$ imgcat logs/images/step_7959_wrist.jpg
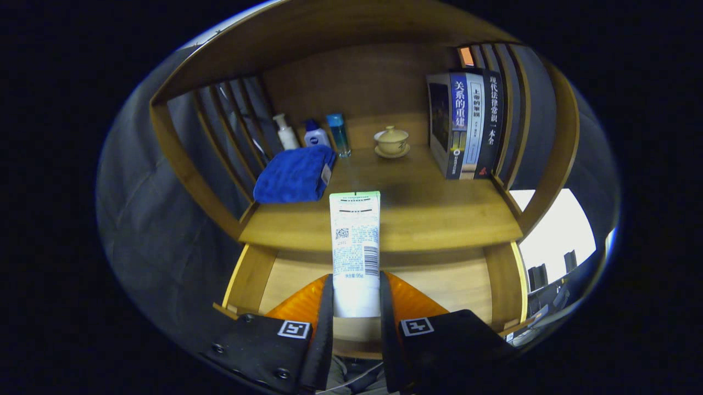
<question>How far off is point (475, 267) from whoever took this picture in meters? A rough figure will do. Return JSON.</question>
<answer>{"answer_m": 0.30}</answer>
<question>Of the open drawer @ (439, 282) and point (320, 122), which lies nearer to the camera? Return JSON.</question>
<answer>{"answer": "open drawer @ (439, 282)"}</answer>
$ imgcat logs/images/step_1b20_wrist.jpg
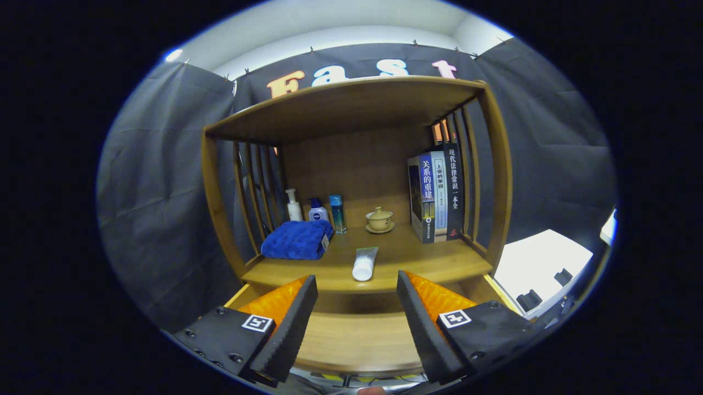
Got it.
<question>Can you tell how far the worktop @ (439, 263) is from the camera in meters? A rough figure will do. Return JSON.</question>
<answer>{"answer_m": 0.33}</answer>
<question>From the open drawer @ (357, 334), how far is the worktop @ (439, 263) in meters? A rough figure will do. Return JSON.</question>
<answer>{"answer_m": 0.25}</answer>
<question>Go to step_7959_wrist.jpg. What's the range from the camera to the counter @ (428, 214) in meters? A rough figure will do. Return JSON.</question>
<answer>{"answer_m": 0.29}</answer>
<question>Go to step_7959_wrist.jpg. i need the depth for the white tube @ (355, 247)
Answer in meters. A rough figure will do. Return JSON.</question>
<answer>{"answer_m": 0.15}</answer>
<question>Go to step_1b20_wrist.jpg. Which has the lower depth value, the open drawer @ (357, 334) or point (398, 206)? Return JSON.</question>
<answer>{"answer": "open drawer @ (357, 334)"}</answer>
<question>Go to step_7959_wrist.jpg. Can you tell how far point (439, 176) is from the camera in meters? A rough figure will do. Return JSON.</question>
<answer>{"answer_m": 0.36}</answer>
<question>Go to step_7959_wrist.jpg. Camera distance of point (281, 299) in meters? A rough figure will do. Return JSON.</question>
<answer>{"answer_m": 0.35}</answer>
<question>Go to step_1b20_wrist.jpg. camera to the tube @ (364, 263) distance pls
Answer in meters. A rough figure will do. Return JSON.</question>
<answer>{"answer_m": 0.34}</answer>
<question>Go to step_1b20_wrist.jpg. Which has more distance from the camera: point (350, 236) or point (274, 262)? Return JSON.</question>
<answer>{"answer": "point (350, 236)"}</answer>
